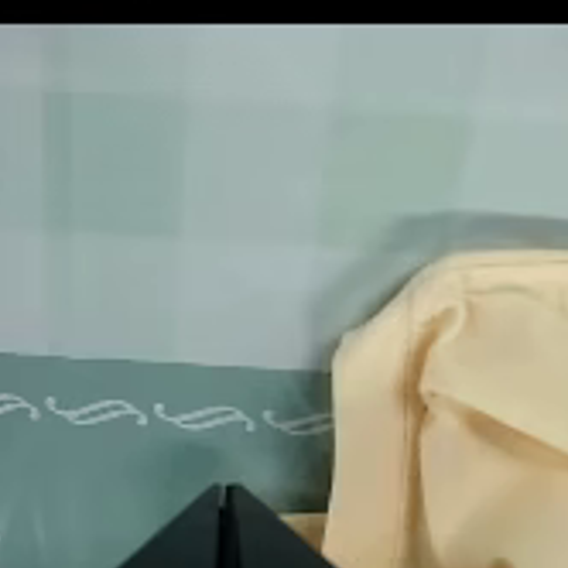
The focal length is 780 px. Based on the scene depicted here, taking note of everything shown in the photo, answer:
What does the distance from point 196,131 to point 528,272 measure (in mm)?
113

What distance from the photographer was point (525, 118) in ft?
0.788

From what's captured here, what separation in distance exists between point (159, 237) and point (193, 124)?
0.036 metres

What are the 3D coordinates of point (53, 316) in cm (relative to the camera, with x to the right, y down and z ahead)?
(-7.4, 1.0, 24.7)

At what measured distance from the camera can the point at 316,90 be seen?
0.758ft

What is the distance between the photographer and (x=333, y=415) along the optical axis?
10.39 inches

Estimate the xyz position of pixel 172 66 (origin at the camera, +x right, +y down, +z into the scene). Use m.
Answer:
(-0.031, -0.061, 0.224)

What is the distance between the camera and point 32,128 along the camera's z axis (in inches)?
8.90

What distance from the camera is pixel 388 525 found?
0.258 m

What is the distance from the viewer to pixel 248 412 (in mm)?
266

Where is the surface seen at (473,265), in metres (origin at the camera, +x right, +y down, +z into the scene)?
(0.059, -0.006, 0.253)

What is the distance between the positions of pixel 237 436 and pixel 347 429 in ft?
0.129

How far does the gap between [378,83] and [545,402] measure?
0.107m

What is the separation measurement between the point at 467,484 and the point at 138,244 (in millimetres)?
128

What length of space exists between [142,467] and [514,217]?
5.84 inches

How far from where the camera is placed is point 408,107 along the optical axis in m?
0.235

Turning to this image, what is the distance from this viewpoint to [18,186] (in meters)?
0.231

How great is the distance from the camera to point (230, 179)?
237 mm
